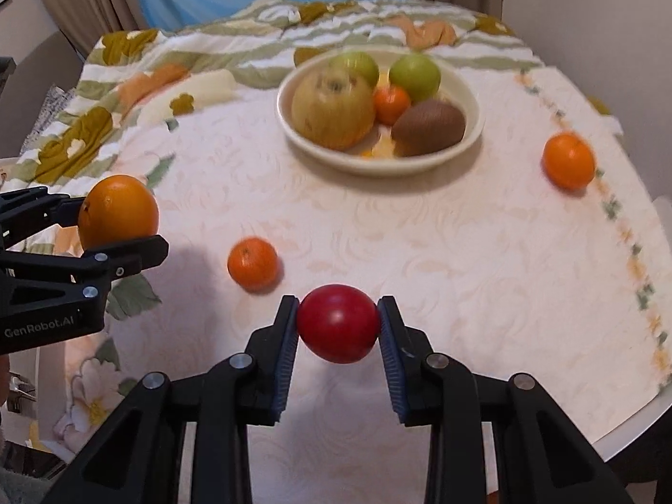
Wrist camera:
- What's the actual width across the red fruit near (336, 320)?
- 3.1 centimeters
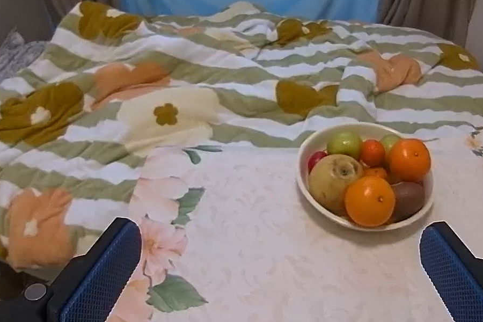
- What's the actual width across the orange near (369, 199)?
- 5.7 centimeters
